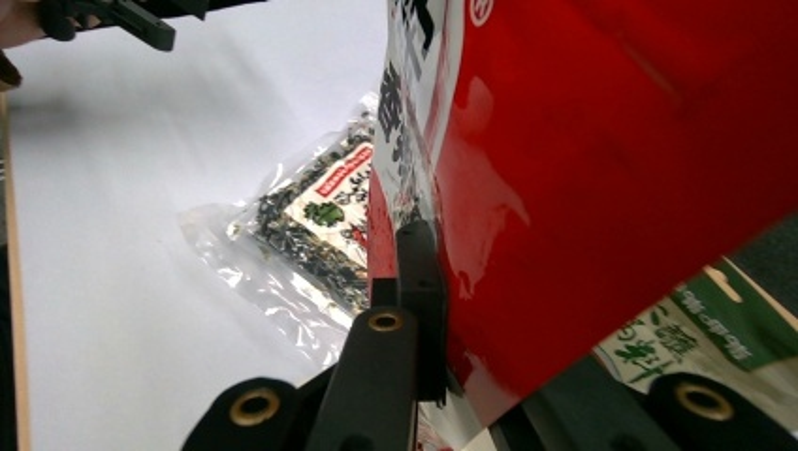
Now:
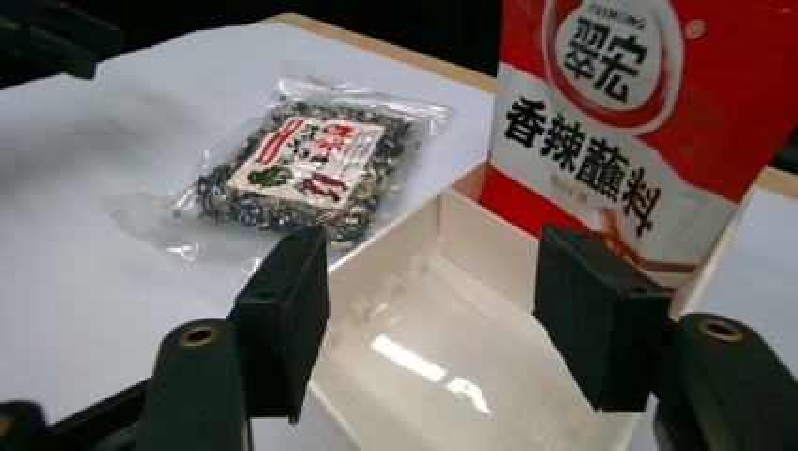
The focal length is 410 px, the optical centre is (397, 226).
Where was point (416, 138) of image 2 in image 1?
hidden
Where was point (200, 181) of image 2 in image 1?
[264, 199]
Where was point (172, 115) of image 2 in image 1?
[263, 99]
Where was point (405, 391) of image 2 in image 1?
out of view
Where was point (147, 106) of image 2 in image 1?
[245, 81]
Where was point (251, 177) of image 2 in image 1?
[307, 209]
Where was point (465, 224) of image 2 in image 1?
hidden
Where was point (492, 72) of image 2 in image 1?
hidden
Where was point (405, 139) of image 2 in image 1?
hidden
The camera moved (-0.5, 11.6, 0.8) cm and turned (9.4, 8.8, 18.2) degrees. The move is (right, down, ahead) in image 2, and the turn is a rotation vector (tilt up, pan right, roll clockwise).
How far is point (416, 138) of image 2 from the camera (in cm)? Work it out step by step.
Same point in image 1: hidden, so can't triangulate
Estimated depth: about 38.0 cm
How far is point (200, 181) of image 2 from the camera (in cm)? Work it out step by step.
Same point in image 1: (264, 199)
Lens distortion: small
With the camera's turn undone = (264, 199) rotated by (-9.4, -8.8, -18.2) degrees = (198, 323)
Shift in y = 323 - 181 = 142 px
Pixels from centre = 323 - 226 = 97 px
Depth = (focal length * move down - pixels from centre * move ahead) / shift = (410 * 11.6 - 97 * 0.8) / 142 = (4756 - 77.6) / 142 = 4678.4 / 142 = 32.9 cm
